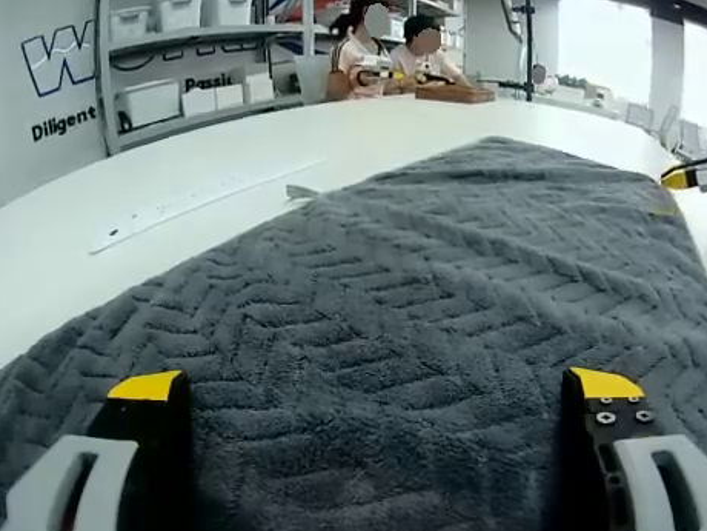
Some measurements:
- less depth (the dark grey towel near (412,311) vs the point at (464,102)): dark grey towel near (412,311)
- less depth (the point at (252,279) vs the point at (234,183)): point at (252,279)
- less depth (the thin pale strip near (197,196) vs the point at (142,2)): thin pale strip near (197,196)
